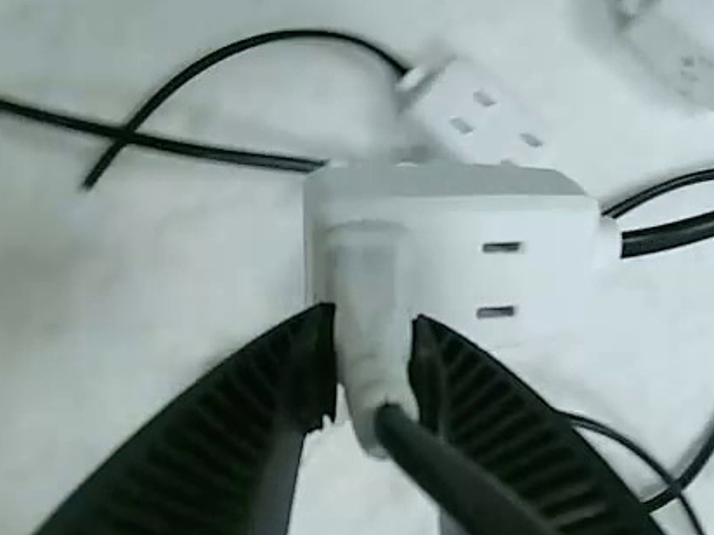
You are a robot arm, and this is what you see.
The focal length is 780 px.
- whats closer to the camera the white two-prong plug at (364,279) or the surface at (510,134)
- the white two-prong plug at (364,279)
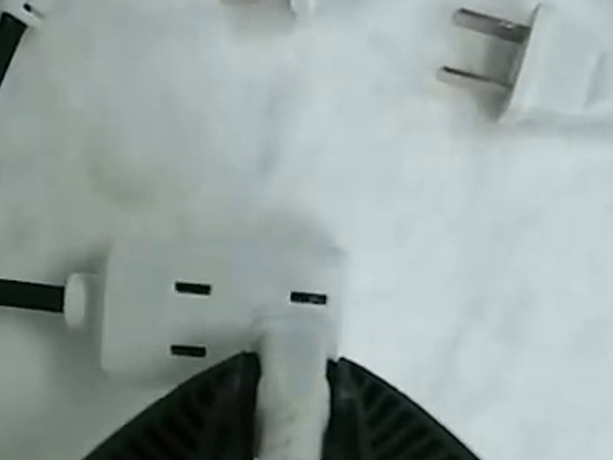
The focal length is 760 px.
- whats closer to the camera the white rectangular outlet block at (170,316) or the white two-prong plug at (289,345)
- the white two-prong plug
